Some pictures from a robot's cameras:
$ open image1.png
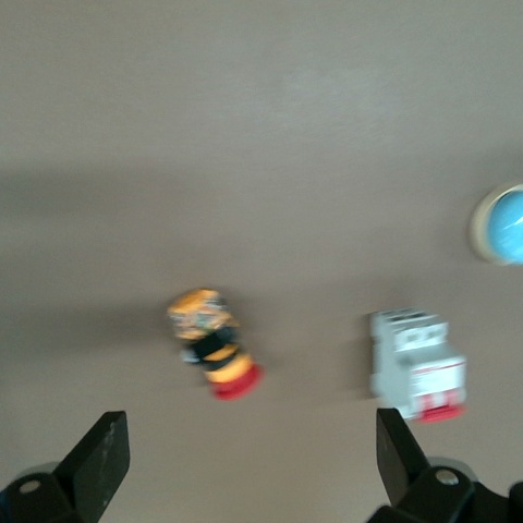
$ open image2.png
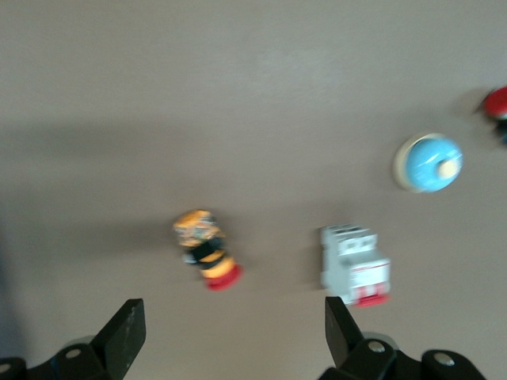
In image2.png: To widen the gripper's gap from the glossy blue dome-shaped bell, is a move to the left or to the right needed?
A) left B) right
A
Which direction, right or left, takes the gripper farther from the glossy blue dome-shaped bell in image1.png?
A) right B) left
B
